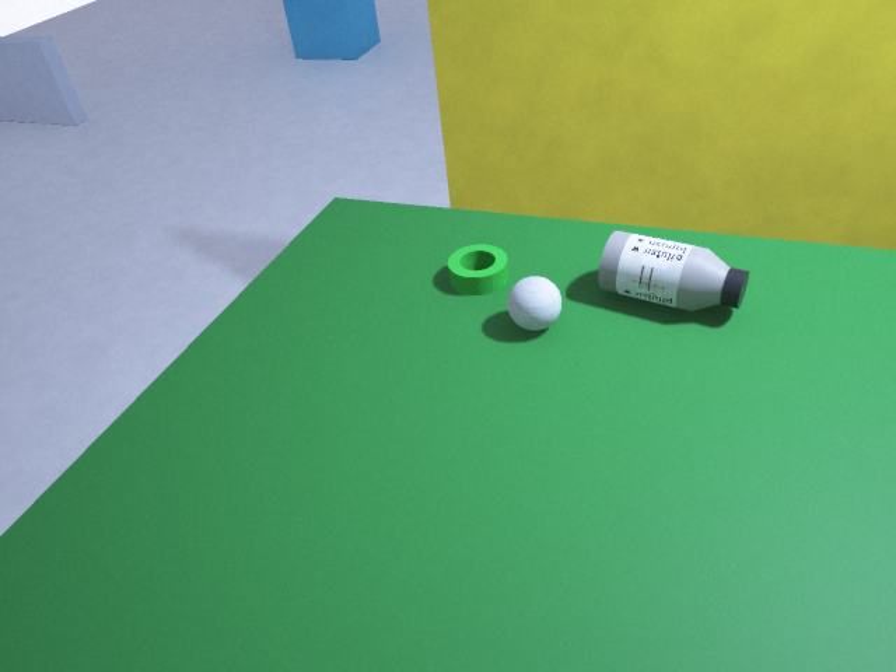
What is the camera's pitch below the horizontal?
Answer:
Approximately 39°.
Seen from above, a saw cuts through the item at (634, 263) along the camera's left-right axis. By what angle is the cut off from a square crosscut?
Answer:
Approximately 54°.
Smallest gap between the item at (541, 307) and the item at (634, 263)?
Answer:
Approximately 38 millimeters.
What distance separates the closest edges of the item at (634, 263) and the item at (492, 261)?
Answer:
Approximately 82 millimeters.
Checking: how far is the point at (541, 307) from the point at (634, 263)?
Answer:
Approximately 85 millimeters.
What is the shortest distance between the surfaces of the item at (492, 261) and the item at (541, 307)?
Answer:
Approximately 37 millimeters.
